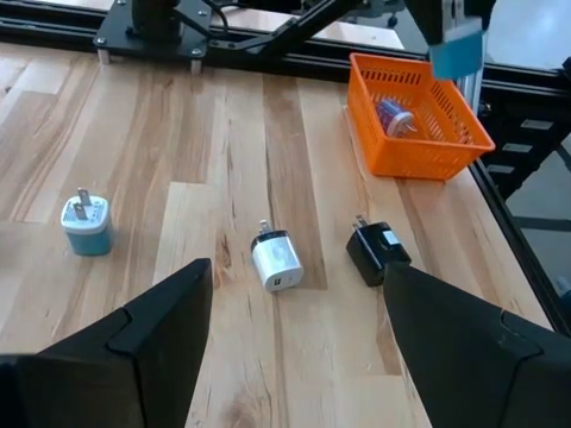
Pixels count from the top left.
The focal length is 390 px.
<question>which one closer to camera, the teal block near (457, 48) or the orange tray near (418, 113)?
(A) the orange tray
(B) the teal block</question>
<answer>B</answer>
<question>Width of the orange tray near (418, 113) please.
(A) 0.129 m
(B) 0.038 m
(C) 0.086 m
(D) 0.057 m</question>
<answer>A</answer>
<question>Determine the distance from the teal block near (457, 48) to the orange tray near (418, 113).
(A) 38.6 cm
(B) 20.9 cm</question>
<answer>B</answer>
